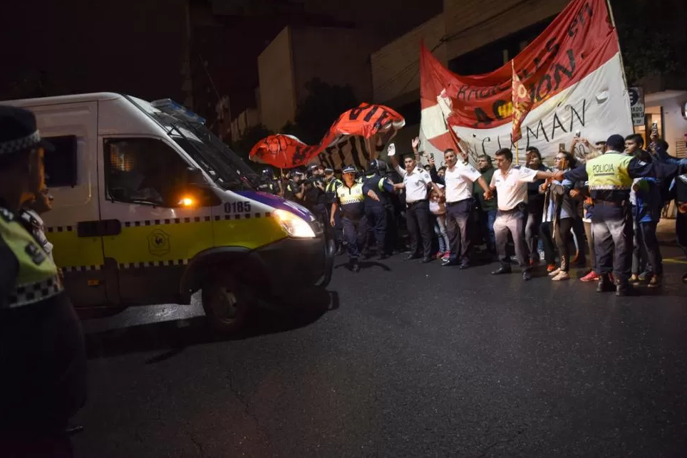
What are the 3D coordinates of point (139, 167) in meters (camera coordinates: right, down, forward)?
(-2.11, -0.63, 5.32)

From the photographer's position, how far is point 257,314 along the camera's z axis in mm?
6359

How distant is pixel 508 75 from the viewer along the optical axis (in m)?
8.45

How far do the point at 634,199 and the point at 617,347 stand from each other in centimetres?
294

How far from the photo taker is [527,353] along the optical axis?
176 inches

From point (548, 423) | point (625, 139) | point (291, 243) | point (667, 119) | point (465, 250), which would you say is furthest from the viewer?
point (667, 119)

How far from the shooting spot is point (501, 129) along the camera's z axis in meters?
8.60

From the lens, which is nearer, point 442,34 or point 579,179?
point 579,179

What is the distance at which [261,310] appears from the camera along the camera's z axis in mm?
6617

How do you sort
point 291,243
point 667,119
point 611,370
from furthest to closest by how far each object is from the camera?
point 667,119, point 291,243, point 611,370

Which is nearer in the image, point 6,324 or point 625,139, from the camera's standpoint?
point 6,324

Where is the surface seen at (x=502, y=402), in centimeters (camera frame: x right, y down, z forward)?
(110, 120, 356)

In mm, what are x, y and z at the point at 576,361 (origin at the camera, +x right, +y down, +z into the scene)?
(1896, 1080, 4211)

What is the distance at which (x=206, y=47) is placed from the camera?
7337 cm

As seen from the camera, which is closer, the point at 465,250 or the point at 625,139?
the point at 625,139

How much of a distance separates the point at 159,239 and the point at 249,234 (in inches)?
36.0

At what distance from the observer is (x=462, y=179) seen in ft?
28.2

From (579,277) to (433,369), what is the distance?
4.10 meters

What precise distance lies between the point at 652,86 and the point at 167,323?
41.0 feet

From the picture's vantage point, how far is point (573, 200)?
7.32 meters

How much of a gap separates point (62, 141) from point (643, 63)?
10.2 meters

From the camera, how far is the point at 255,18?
6526cm

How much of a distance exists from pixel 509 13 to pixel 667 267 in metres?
12.5
